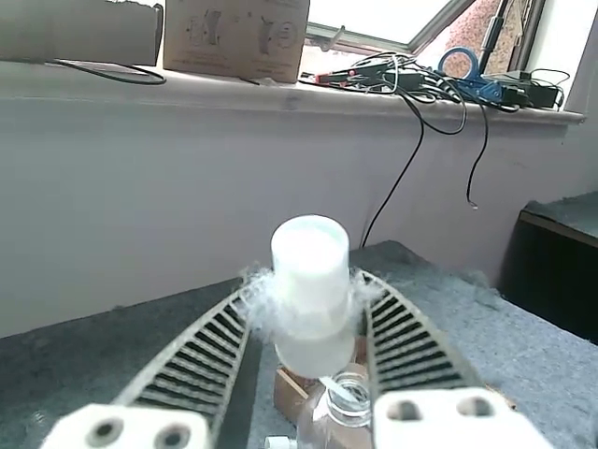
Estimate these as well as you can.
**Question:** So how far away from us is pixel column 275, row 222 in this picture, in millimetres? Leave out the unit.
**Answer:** 620

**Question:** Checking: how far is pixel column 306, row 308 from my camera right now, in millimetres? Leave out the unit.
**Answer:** 113

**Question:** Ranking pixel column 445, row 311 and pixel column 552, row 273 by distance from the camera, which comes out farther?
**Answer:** pixel column 552, row 273

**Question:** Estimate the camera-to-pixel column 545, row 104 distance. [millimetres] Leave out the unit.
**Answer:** 1070

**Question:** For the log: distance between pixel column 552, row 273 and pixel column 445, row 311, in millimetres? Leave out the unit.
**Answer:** 790

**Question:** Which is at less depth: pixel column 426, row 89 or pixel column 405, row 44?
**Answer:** pixel column 426, row 89

